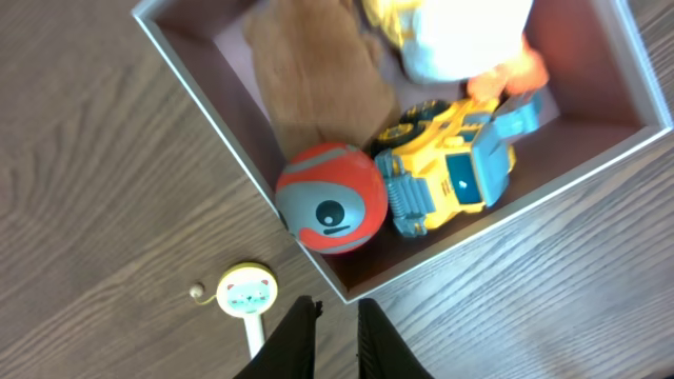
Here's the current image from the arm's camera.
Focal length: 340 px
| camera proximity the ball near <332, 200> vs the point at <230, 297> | The ball near <332, 200>. |
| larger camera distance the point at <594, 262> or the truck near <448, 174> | The point at <594, 262>. |
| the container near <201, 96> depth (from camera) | 7 in. |
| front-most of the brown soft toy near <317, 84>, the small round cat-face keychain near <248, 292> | The brown soft toy. |
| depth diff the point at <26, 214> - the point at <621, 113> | 5 in. |
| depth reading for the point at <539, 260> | 11 in. |
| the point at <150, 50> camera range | 10 in. |
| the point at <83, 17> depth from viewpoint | 10 in. |
